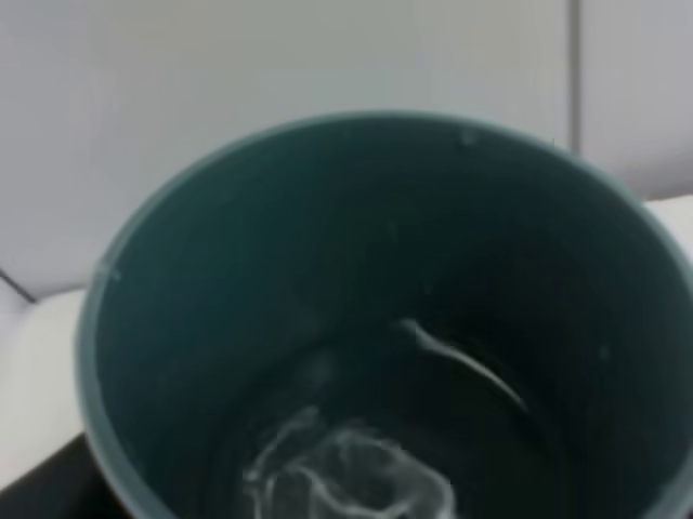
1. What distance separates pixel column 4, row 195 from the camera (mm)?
367 millimetres
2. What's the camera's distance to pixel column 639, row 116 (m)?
0.34 metres
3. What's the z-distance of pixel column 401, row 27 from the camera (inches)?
12 inches
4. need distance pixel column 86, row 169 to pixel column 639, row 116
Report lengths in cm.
29 centimetres
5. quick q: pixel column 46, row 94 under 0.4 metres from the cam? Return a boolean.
true
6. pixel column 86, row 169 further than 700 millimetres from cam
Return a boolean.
false
